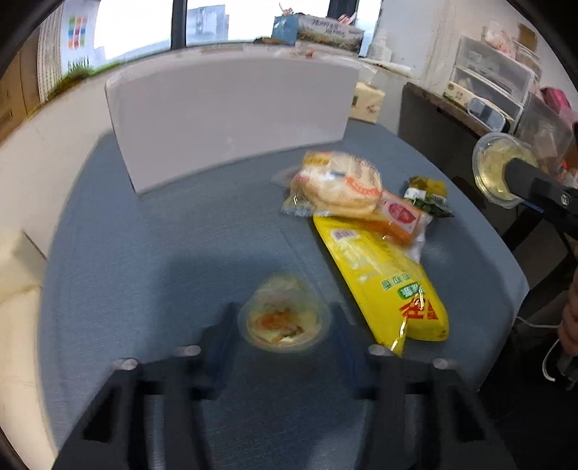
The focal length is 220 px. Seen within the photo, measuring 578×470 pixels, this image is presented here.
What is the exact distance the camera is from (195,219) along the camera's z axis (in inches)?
6.84

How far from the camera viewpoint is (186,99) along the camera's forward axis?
0.14 metres

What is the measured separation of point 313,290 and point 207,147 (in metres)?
0.17

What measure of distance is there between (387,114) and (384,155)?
446 mm

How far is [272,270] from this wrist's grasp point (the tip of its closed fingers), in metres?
0.03

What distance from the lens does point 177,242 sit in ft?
0.52

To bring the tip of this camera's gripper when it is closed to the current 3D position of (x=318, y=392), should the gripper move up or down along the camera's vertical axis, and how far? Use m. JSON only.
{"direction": "down", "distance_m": 0.047}

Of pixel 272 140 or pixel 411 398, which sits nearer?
pixel 411 398

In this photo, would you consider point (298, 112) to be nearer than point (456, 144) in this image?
Yes

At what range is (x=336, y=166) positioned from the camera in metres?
0.18

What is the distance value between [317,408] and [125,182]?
0.28 metres

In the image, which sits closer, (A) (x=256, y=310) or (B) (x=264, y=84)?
(A) (x=256, y=310)

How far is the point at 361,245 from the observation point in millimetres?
156

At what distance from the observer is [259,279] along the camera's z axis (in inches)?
5.84

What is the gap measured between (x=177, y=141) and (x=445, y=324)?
27.3 centimetres

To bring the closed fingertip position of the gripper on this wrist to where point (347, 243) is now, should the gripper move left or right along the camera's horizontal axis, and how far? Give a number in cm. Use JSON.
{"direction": "right", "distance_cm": 4.5}

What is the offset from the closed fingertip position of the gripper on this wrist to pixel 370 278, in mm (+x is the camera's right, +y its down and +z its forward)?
(55, -17, 4)

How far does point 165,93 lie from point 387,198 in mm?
221

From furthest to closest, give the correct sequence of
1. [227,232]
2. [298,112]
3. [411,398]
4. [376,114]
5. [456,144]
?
[456,144], [376,114], [298,112], [227,232], [411,398]

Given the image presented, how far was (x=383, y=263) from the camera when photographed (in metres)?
0.14

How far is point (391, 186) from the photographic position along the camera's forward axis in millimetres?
239

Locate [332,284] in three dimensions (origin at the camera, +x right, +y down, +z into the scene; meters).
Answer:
(0.033, 0.024, 0.152)

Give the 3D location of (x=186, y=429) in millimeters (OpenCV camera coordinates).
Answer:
(-28, 50, 43)

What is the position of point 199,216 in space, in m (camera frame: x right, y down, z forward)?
(-0.072, -0.028, 0.176)

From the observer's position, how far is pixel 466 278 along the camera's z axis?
0.17 metres

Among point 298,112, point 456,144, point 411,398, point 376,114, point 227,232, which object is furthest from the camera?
point 456,144

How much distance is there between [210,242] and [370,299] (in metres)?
0.12
